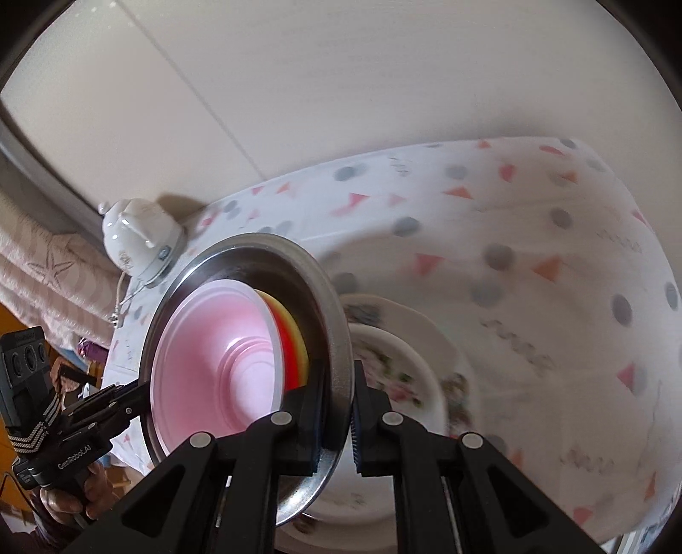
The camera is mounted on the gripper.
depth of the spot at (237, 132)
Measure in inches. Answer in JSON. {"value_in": 13.6}
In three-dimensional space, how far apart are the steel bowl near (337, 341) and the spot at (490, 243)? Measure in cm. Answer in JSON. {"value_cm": 20.5}
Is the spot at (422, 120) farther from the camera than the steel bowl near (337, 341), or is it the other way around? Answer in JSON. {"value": "spot at (422, 120)"}
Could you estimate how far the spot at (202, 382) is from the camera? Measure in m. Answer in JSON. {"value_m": 0.156}
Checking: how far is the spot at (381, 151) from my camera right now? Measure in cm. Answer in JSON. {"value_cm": 35.9}
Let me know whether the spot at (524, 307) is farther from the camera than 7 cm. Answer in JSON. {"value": true}
